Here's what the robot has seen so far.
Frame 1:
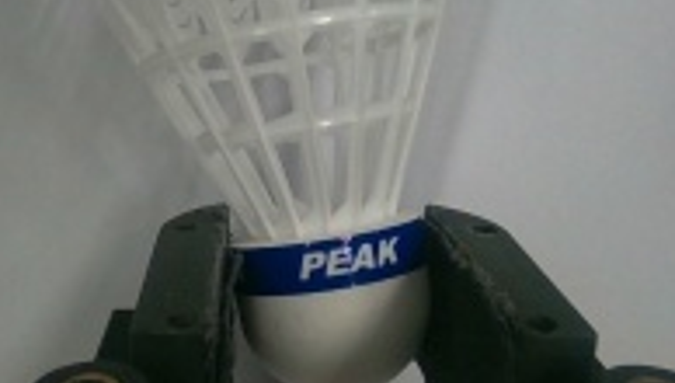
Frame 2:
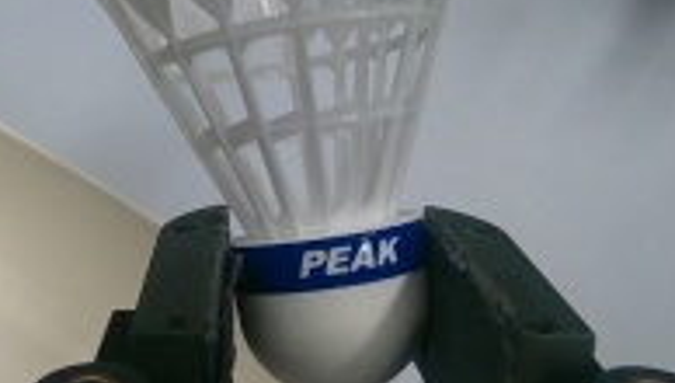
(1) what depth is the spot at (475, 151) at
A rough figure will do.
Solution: The spot at (475, 151) sits about 38 cm away.
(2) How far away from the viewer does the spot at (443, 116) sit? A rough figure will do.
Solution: About 39 cm from the camera.
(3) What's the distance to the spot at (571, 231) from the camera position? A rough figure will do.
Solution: 37 cm from the camera.
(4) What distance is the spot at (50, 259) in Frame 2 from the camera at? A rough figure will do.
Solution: It's about 29 cm away.
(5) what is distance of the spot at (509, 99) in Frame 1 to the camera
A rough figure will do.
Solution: 14 cm, roughly.
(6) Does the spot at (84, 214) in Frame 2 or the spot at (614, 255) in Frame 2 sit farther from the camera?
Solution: The spot at (614, 255) in Frame 2 is further away.
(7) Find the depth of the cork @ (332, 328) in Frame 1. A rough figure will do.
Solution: 8 cm.
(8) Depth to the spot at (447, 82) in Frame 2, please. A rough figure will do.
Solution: Looks like 40 cm.
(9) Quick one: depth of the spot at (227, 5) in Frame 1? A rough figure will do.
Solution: Maybe 7 cm.
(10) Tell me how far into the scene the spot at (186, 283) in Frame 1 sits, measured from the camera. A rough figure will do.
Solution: Looks like 8 cm.
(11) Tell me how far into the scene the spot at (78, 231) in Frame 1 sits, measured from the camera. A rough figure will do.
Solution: 12 cm or so.
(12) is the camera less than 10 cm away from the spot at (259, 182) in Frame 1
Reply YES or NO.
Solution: YES
